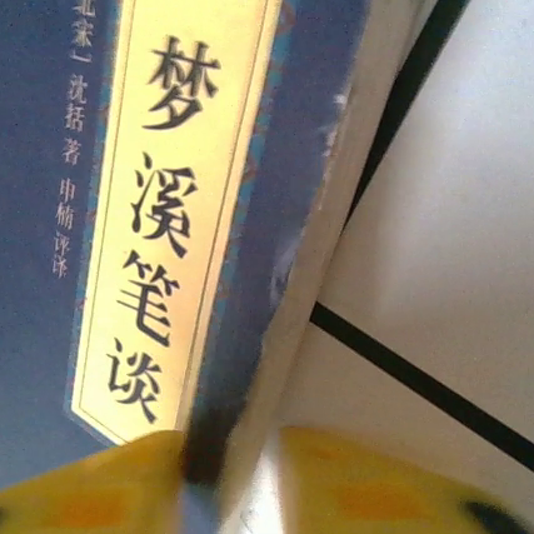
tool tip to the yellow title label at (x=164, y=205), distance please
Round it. Close to 2 in.
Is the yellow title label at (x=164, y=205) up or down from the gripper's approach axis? Shift up.
